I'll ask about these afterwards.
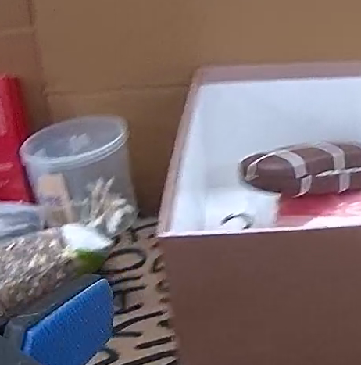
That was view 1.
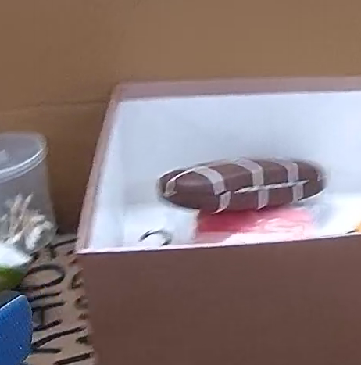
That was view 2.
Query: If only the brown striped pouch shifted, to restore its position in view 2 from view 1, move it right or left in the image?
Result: left
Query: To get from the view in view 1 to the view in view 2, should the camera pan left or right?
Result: right
